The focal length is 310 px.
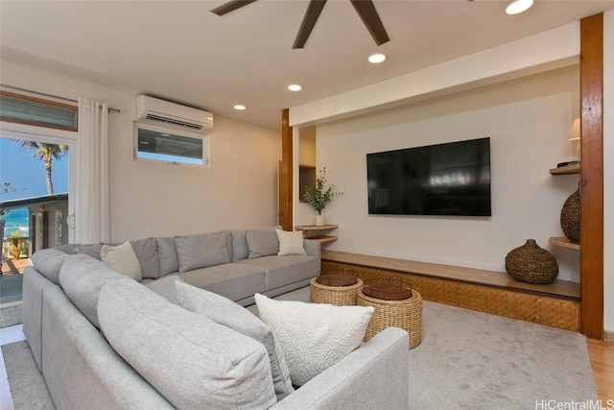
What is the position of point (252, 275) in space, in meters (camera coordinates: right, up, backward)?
(-0.57, -0.74, -3.21)

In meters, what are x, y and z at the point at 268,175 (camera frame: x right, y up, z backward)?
(-0.75, 0.57, -5.87)

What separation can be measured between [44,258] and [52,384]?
2.93ft

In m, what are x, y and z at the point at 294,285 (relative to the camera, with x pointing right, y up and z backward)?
(-0.16, -0.98, -3.71)

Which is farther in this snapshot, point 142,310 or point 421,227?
point 421,227

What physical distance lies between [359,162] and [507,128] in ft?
6.41

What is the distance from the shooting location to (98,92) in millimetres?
3748

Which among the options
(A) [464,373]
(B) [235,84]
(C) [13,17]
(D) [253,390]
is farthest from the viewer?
(B) [235,84]

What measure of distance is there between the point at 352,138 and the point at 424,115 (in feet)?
3.75

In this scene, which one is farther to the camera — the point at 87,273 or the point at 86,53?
the point at 86,53

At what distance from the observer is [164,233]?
4.36 m

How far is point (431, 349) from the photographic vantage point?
2.30m

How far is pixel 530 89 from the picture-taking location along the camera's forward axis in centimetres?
327

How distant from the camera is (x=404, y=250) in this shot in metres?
4.27

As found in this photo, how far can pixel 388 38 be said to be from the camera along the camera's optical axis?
7.31 ft

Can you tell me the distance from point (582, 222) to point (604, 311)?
0.72m

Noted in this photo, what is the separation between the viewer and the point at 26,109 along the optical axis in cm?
322

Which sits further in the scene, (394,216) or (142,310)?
(394,216)

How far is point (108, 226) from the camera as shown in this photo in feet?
12.2

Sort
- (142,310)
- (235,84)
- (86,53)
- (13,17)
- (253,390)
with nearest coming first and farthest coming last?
(253,390), (142,310), (13,17), (86,53), (235,84)

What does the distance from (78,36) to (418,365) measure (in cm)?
379

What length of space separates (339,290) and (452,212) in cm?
191

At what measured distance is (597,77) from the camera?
7.97 ft
